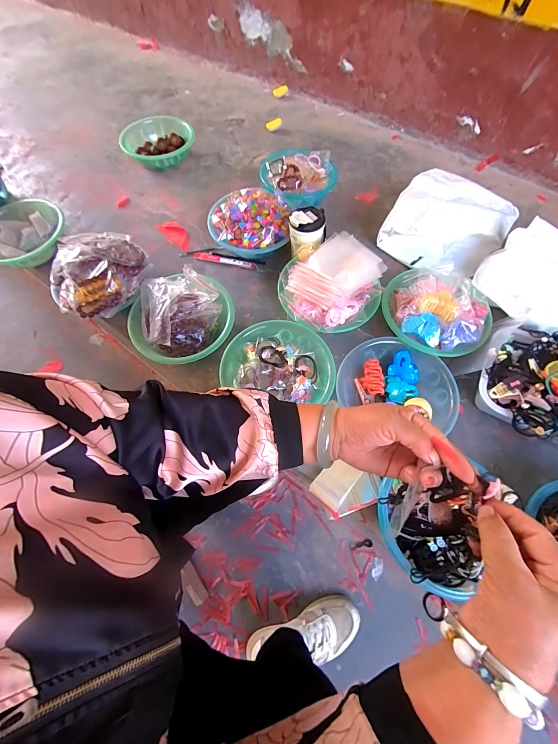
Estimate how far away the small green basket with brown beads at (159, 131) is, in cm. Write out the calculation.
Edges: (118, 140), (194, 140)
Real size ≈ 26.0 cm
Size in the image = 194 - 118 = 76 px
Focal length ≈ 290 px
Depth = focal length * real size / size in the image = 290 * 26.0 / 76 = 99.2 cm
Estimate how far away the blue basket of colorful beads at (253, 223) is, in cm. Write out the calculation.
Edges: (206, 223), (287, 223)
Real size ≈ 22.0 cm
Size in the image = 287 - 206 = 81 px
Depth = focal length * real size / size in the image = 290 * 22.0 / 81 = 78.8 cm
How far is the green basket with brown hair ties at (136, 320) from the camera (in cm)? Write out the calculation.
Edges: (130, 341), (234, 305)
Real size ≈ 25.9 cm
Size in the image = sqrt((234 - 130)^2 + (341 - 305)^2) = 110 px
Depth = focal length * real size / size in the image = 290 * 25.9 / 110 = 68.3 cm
